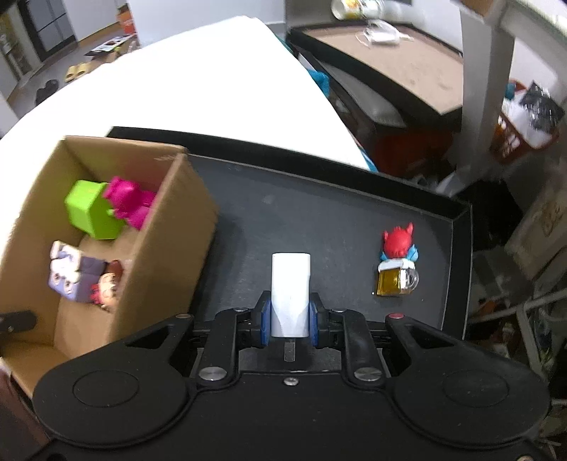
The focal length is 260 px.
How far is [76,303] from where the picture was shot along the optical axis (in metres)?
0.18

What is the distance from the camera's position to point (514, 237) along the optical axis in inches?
14.55

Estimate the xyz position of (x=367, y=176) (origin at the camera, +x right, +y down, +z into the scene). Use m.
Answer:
(0.065, -0.050, 0.219)

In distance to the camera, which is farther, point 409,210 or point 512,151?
point 512,151

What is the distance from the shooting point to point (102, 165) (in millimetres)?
179

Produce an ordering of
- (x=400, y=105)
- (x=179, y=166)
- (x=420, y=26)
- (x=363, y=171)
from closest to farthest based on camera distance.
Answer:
(x=179, y=166), (x=363, y=171), (x=400, y=105), (x=420, y=26)

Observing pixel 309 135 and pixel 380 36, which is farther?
pixel 380 36

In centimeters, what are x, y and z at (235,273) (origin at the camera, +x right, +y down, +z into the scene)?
(-4.6, 3.2, 21.0)

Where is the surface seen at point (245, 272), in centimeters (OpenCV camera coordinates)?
(-3.7, 3.1, 21.0)

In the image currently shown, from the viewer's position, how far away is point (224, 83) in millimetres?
318

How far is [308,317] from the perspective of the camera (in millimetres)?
120

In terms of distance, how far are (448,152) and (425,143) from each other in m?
0.12

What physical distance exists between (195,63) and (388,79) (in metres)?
0.30

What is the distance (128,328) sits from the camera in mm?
115

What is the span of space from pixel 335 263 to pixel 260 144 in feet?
0.39

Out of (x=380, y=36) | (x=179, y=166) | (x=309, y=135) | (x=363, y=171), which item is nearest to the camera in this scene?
(x=179, y=166)

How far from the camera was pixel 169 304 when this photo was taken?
153 mm

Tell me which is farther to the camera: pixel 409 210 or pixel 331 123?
pixel 331 123

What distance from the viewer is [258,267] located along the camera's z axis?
0.21m

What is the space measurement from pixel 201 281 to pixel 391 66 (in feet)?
1.54

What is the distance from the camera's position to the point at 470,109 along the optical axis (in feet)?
0.77

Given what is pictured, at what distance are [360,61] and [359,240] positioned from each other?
0.28 m

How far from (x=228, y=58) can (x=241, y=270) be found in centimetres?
34.6
